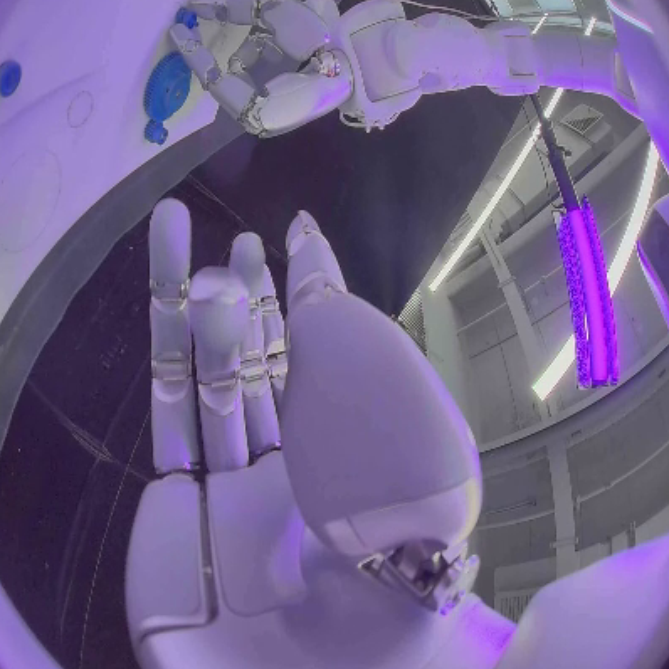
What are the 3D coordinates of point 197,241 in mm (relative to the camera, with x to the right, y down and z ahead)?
(-472, -252, 667)

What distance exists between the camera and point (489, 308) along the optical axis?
2341mm

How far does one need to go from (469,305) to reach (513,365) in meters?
0.883

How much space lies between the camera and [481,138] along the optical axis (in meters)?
0.772

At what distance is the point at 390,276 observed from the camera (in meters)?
1.096

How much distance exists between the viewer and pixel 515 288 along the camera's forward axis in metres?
1.731

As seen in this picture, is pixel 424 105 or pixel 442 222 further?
pixel 442 222

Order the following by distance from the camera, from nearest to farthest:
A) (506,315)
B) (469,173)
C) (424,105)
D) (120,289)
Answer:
(120,289) < (424,105) < (469,173) < (506,315)

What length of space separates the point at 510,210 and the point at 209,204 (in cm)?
328.2

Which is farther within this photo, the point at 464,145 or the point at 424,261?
the point at 424,261

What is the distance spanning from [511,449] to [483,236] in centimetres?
181.6

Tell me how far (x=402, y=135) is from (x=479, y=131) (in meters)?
0.423

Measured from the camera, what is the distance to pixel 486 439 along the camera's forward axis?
1.873m

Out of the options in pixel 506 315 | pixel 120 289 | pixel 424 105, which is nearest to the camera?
pixel 120 289

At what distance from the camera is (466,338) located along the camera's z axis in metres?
2.491

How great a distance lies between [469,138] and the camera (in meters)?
0.768

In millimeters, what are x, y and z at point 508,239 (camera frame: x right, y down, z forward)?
(2017, -827, 2085)

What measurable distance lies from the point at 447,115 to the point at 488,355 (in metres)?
2.135

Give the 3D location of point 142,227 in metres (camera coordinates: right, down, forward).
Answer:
(-0.577, -0.246, 0.498)

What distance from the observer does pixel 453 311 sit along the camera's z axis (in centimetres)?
261.6

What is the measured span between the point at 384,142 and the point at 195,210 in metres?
0.728

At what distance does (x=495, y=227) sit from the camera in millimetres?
2310

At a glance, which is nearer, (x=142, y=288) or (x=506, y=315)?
(x=142, y=288)
